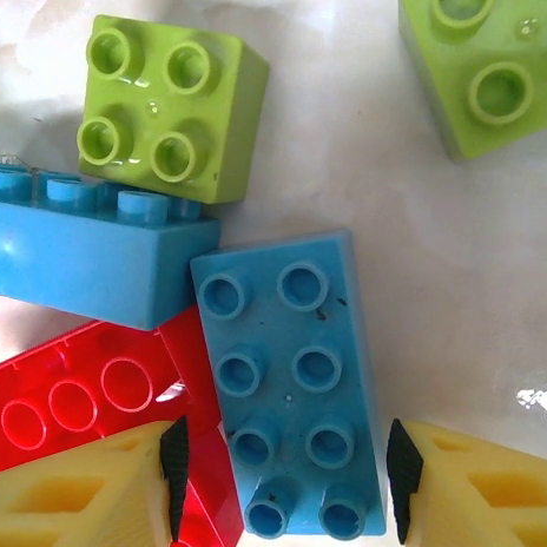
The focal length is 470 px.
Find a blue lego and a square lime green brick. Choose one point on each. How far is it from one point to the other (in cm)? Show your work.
Blue lego: at (279, 304), depth: about 9.1 cm
Square lime green brick: at (175, 93), depth: about 8.9 cm
Offset in the image plane: about 4.6 cm
Depth offset = 9.1 - 8.9 = 0.2 cm
Straight-line distance = sqrt(offset in the image plane^2 + depth offset^2) = sqrt(4.6^2 + 0.2^2) = 4.6 cm
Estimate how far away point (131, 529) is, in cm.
6.4
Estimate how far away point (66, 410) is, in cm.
10.7
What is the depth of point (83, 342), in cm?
10.5
